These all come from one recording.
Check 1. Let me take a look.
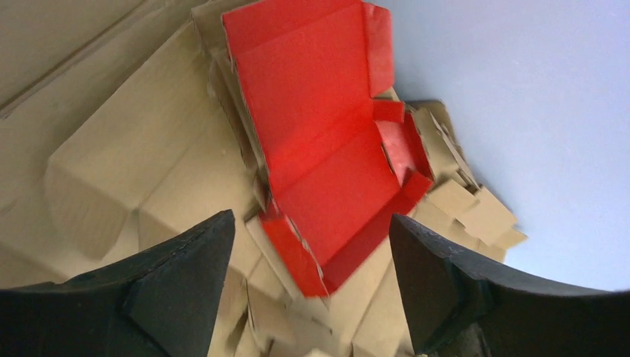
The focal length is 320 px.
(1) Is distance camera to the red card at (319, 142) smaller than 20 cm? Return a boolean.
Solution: False
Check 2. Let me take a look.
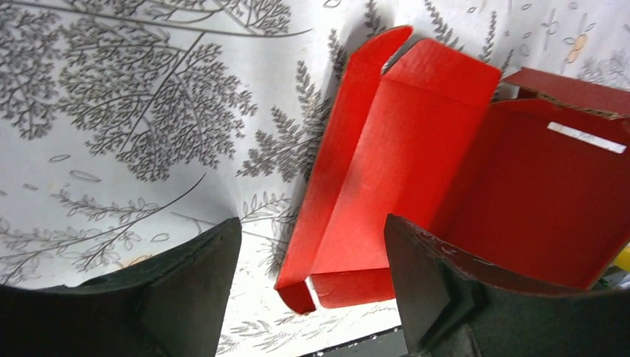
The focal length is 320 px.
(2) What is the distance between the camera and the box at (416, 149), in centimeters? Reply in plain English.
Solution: The depth is 17.4 cm.
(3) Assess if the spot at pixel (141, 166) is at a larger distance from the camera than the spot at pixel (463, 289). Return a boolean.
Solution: True
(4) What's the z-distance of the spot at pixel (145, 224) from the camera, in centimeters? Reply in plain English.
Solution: 13.3 cm.
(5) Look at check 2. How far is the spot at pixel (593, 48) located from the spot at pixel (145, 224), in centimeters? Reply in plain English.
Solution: About 27.5 cm, straight-line.
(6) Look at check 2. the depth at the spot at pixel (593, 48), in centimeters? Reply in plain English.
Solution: Estimated at 20.0 cm.
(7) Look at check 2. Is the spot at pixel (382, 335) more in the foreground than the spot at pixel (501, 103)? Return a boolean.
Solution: False
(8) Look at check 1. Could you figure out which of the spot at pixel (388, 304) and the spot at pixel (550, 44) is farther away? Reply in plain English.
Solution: The spot at pixel (388, 304) is the farther one.
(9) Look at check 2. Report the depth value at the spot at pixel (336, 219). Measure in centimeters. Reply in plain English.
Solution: 17.5 cm or so.
